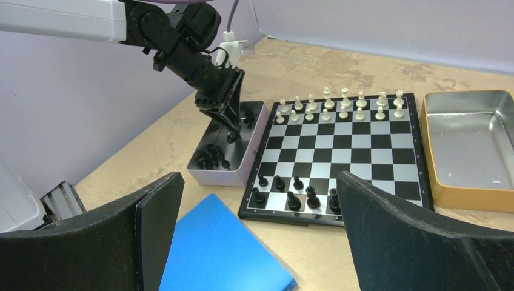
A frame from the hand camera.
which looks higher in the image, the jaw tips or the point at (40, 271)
The jaw tips are higher in the image.
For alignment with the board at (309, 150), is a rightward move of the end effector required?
Yes.
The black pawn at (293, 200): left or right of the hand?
Hmm, right.
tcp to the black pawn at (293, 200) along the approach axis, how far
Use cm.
Still 11 centimeters.
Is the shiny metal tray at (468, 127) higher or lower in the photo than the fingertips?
In the photo, the shiny metal tray at (468, 127) appears higher than the fingertips.
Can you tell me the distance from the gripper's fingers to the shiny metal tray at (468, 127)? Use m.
Distance is 0.44 meters.
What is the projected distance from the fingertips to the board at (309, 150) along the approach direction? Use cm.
Roughly 21 centimeters.
